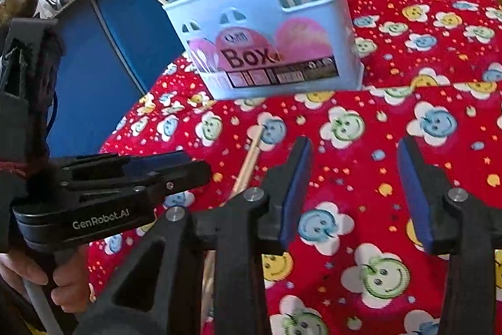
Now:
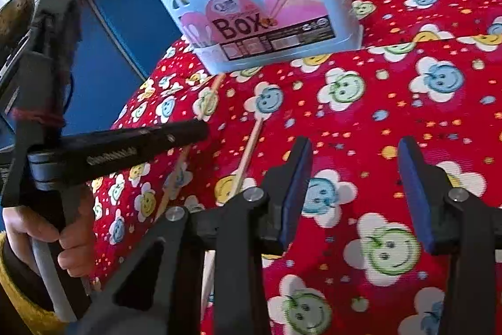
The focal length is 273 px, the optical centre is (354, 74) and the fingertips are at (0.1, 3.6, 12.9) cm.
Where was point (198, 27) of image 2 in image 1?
[205, 53]
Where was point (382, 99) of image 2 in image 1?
[380, 139]
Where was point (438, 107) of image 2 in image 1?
[432, 150]
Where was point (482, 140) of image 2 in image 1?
[470, 183]
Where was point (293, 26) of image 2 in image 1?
[299, 62]
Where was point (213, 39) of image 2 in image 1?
[219, 66]
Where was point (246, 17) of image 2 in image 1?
[255, 51]
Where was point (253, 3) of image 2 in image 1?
[264, 38]
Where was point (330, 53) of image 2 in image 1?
[333, 91]
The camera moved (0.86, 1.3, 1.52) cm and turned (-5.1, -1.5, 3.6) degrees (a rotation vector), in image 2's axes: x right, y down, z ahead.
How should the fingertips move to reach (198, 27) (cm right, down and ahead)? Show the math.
Match in image 1: (205, 53)
Lens distortion: too large to triangulate
Depth by eye: about 24.5 cm
Right of the camera: about -16.1 cm
Down from the camera: about -4.9 cm
Offset = (right, down, depth) - fingertips = (-16.1, -4.9, 24.5) - (0.1, 3.6, 12.9) = (-16.2, -8.5, 11.6) cm
Between the fingers? no
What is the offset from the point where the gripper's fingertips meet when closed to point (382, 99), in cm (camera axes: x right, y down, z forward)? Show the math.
Match in image 1: (380, 139)
Lens distortion: too large to triangulate
Depth by eye: about 19.7 cm
Right of the camera = (x - centre x) * depth / focal length = (382 - 354) * 19.7 / 273 = 2.0 cm
Down from the camera = (y - centre y) * depth / focal length = (99 - 74) * 19.7 / 273 = 1.8 cm
Offset = (right, down, depth) - fingertips = (2.0, 1.8, 19.7) - (0.1, 3.6, 12.9) = (1.9, -1.8, 6.8) cm
Between the fingers? no
